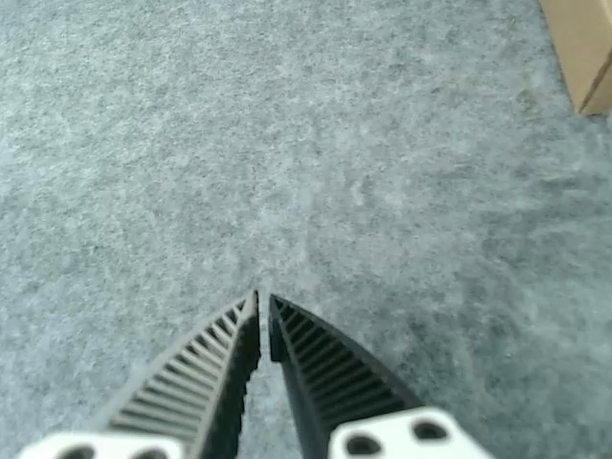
**Question:** distance from camera to the point at 549,63? Tell me briefly.
**Answer:** 18.6 cm from the camera.

**Question:** What's the camera depth reading for the point at 149,172? Tell me briefly.
**Answer:** I'd say 20.1 cm.

**Question:** distance from the point at 43,331 to the point at 324,233? Tell me briefly.
**Answer:** Around 12.9 cm.

**Question:** Estimate the distance from the camera to the point at 365,160. Tell me briefly.
**Answer:** Approximately 18.8 cm.

**Question:** What's the z-distance of the point at 43,331 from the camera? Tell me briefly.
**Answer:** About 18.8 cm from the camera.

